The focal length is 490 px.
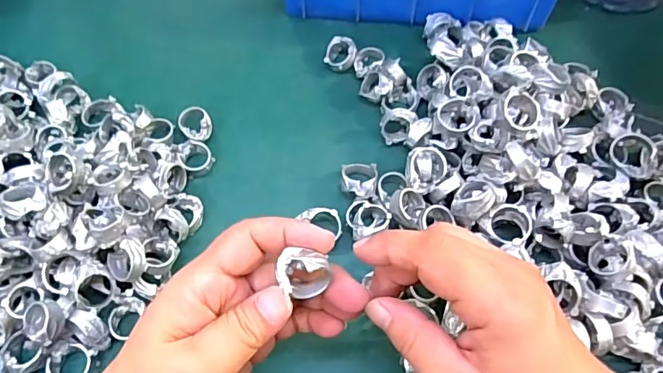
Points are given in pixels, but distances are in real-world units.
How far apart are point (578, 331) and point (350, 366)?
0.425 feet

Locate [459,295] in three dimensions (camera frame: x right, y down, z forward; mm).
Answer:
(52, 45, 198)

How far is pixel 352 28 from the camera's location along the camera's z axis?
0.428m

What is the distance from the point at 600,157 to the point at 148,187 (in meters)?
0.309

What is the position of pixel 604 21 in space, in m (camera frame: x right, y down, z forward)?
(0.231, -0.139, 0.430)

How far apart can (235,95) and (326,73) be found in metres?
0.077

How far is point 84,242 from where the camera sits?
0.286 meters

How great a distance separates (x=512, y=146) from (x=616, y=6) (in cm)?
22.5

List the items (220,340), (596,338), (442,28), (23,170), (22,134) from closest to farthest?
(220,340) → (596,338) → (23,170) → (22,134) → (442,28)

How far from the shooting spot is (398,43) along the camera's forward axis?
1.398ft

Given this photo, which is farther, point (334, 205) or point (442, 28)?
point (442, 28)

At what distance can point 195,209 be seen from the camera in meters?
0.330

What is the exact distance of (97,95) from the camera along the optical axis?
15.41 inches

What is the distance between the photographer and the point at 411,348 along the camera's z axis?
21.5cm

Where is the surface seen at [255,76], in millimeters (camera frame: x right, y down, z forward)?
(-64, -91, 408)

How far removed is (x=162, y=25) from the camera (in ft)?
1.448

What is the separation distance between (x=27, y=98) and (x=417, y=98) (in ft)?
0.995

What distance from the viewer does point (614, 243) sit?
12.01 inches

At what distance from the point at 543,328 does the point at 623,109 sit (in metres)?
0.248

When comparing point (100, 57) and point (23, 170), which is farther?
point (100, 57)

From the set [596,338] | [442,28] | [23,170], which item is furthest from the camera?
[442,28]

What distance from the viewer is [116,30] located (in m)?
0.432

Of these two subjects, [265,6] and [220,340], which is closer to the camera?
[220,340]
